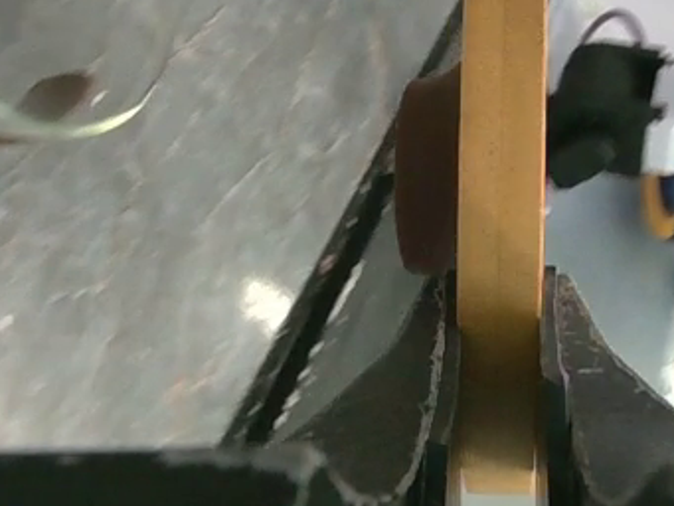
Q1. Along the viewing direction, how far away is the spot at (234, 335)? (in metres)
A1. Maybe 0.452 metres.

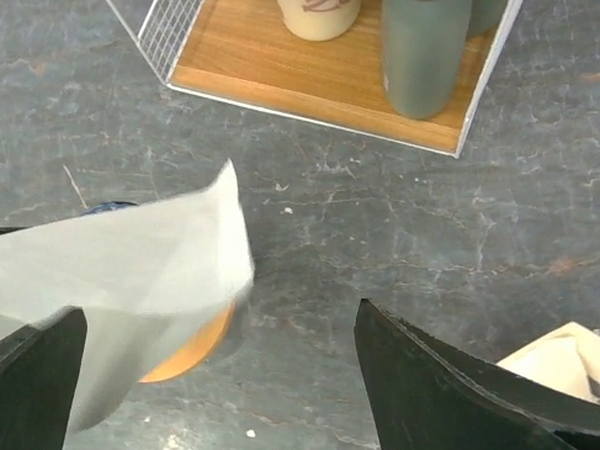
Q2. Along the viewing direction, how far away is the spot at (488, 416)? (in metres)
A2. Maybe 0.079 metres.

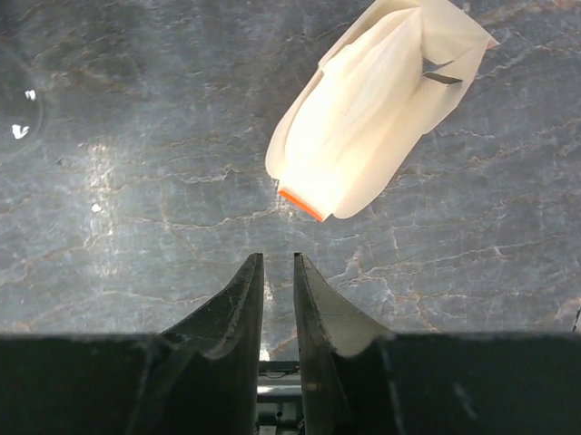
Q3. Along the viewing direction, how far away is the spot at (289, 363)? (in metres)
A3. Maybe 0.384 metres.

